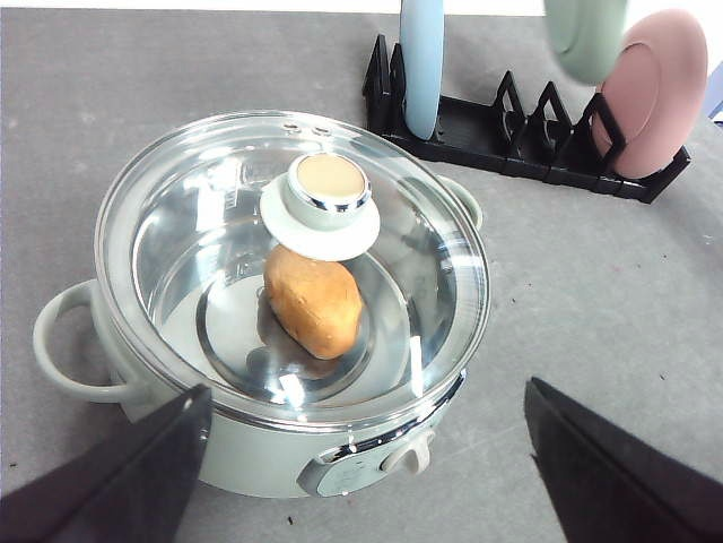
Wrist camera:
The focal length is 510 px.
Q1. What's the lid at column 184, row 238's width?
A1. 236 millimetres.

Q2. What's the distance to the potato from the camera position?
A2. 347 millimetres.

Q3. how far is it the lid at column 184, row 238 to the potato at column 314, row 300
A3. 106 millimetres.

